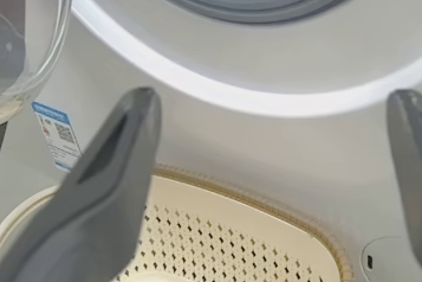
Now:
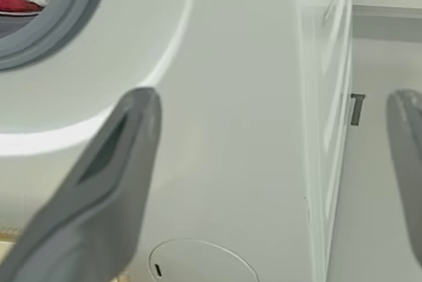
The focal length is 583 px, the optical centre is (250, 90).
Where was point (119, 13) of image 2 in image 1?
out of view
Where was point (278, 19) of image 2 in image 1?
out of view
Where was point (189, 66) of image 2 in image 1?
out of view
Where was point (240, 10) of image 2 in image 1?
out of view
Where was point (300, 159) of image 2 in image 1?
out of view
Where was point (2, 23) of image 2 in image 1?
out of view
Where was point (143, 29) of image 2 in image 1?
out of view
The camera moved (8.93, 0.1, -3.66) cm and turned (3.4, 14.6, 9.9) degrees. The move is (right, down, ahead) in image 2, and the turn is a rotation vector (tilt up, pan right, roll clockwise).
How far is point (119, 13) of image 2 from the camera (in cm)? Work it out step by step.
Match in image 1: out of view, so can't triangulate
Depth ≈ 43.0 cm
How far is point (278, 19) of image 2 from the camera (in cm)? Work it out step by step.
Match in image 1: out of view, so can't triangulate
Depth ≈ 38.7 cm
